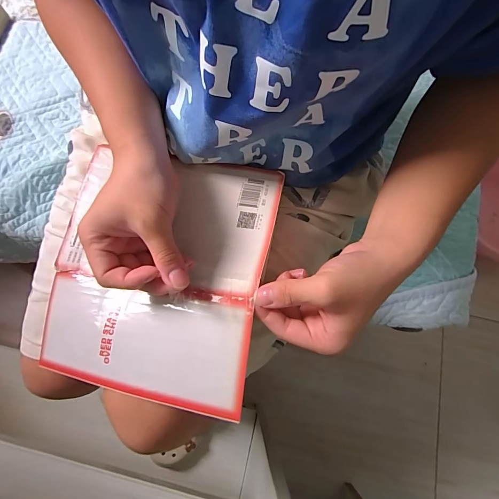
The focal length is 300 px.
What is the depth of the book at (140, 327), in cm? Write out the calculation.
Opposite edges: (180, 161), (136, 397)
Actual size ≈ 22.9 cm
Size in pixels = √((180 - 136)² + (397 - 161)²) = 240 px
Depth = focal length × actual size / size in pixels = 300 × 22.9 / 240 = 28.6 cm
